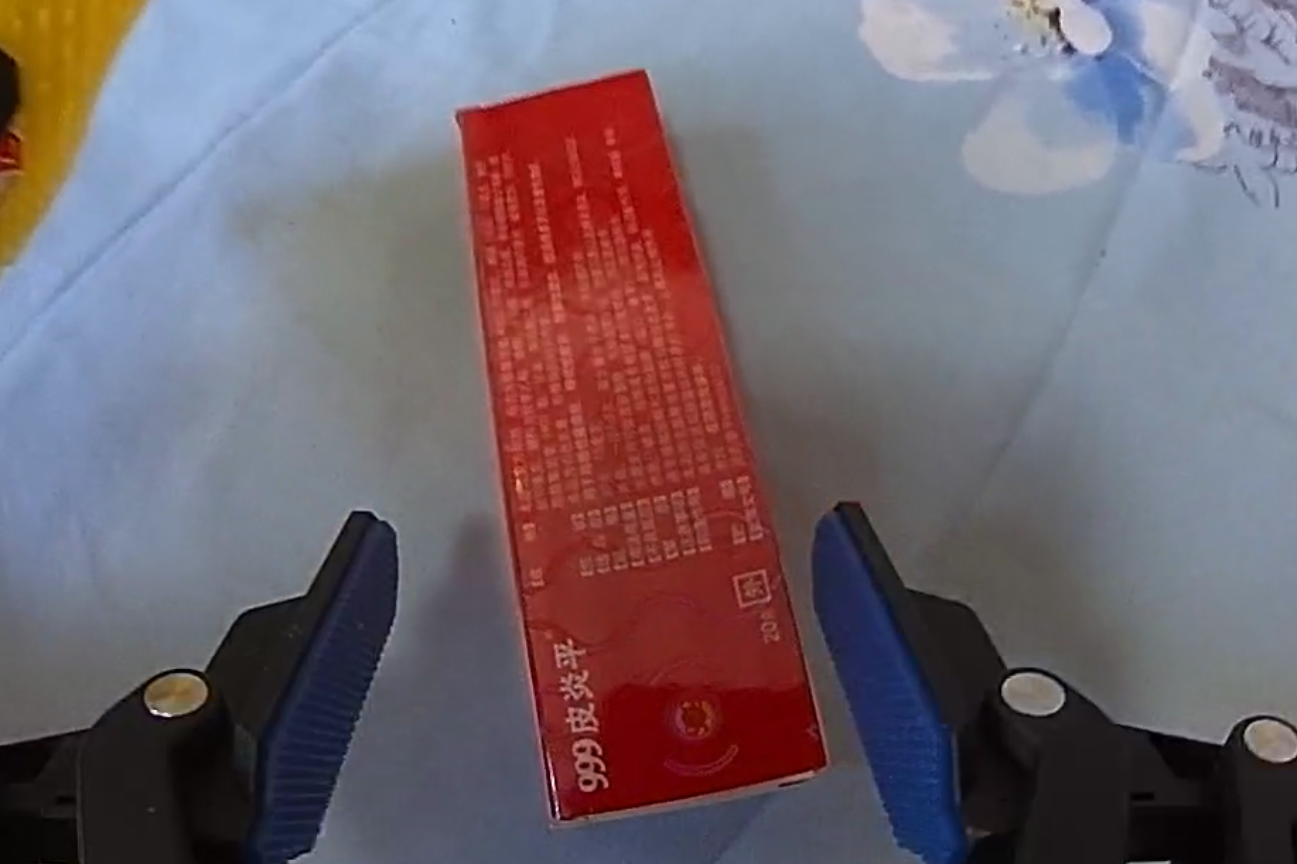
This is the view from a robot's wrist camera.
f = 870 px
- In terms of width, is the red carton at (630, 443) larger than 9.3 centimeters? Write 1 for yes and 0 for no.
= 0
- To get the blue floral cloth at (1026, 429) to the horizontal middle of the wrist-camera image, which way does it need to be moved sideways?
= left
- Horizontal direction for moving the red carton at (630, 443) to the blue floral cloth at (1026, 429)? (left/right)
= right
